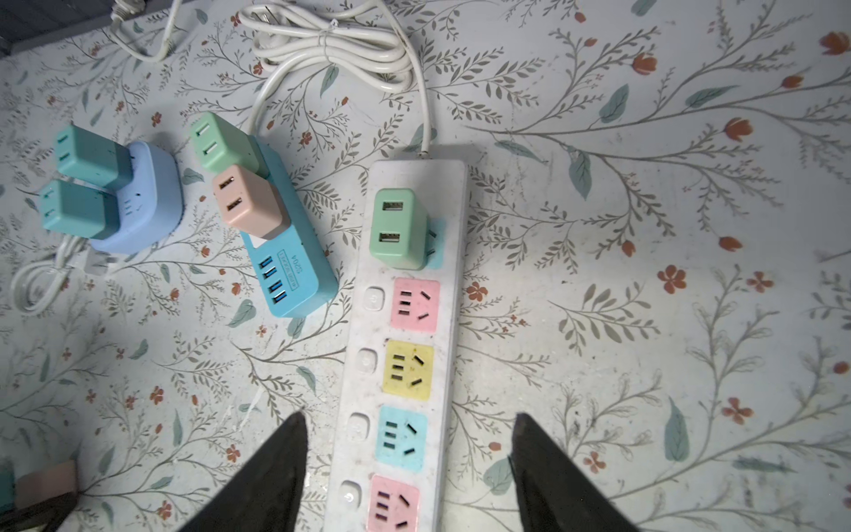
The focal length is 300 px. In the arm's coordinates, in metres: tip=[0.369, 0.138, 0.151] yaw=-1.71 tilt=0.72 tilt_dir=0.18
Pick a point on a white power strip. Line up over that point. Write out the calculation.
White power strip: at (385, 484)
Going straight down, the gripper lands at: (451, 374)
Gap right in the image ≈ -0.046 m
Gap up in the image ≈ -0.068 m
Image right, in the arm's axes = (cos(yaw), sin(yaw)) = (cos(-1.71), sin(-1.71)) = (-0.139, -0.990)
Image up, in the arm's axes = (-sin(yaw), cos(yaw)) = (0.990, -0.139)
Move = gap right · image right + gap up · image up = -0.046 · (-0.139, -0.990) + (-0.068) · (0.990, -0.139) = (-0.061, 0.055) m
Goal = tip + move = (0.369, 0.138) + (-0.061, 0.055) = (0.308, 0.193) m
Length of the move = √((-0.061)² + 0.055²) = 0.082 m
Already lined up (within 0.02 m)? 0.082 ≥ 0.02, so no
